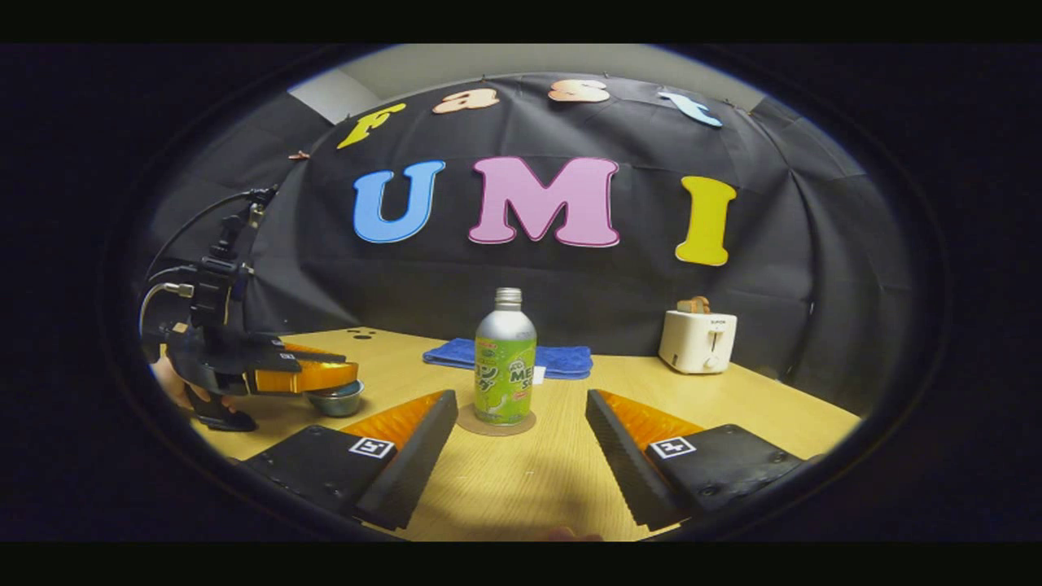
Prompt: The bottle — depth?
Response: 25.0 centimetres

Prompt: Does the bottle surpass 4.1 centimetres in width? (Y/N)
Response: Y

